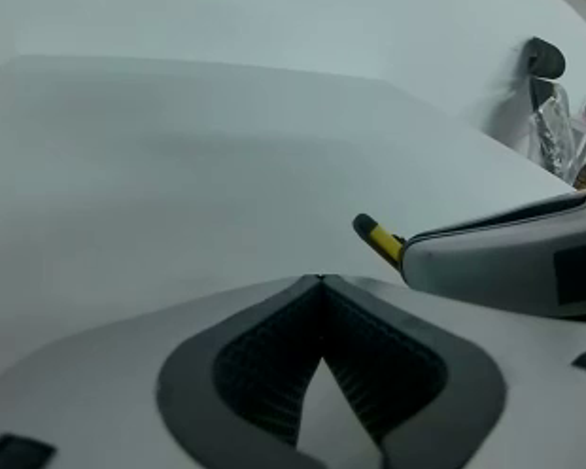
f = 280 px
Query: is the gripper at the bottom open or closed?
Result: closed, tips together
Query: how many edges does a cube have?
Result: twelve edges
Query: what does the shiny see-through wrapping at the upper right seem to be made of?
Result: clear plastic
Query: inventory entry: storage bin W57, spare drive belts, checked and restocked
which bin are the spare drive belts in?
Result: bin W57
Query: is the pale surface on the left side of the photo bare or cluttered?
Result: the pale surface on the left is bare.
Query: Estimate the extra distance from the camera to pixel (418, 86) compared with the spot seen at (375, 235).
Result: 25.3 inches.
